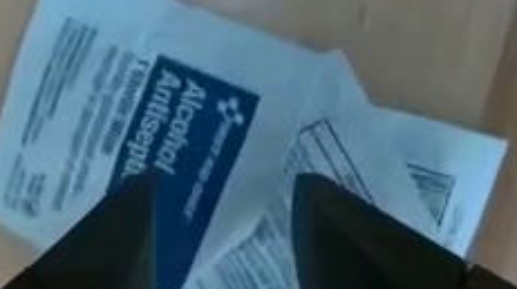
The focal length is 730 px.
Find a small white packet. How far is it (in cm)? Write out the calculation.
Location: (157, 90)
Opposite edges: (9, 84), (271, 187)
Apparent span = sqrt((271 - 9)^2 + (187 - 84)^2) = 282 px
Actual span ≈ 4.8 cm
Distance from the camera = focal length * actual span / apparent span = 730 * 4.8 / 282 = 12.4 cm
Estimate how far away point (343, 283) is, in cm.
8.4
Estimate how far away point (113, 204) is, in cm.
9.3
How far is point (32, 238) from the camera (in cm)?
13.0
